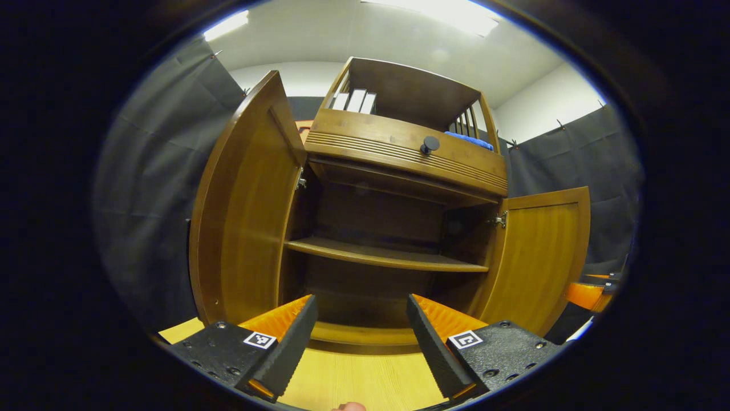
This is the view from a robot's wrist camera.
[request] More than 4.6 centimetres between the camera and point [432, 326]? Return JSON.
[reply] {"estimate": true}
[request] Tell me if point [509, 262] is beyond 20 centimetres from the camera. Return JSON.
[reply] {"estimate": true}
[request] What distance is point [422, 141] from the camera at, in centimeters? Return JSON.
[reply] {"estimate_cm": 39}
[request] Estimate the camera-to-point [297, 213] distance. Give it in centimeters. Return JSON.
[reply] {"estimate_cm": 41}
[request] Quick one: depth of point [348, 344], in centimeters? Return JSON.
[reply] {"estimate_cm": 36}
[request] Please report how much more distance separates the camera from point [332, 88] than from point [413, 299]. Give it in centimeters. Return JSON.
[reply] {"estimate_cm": 30}
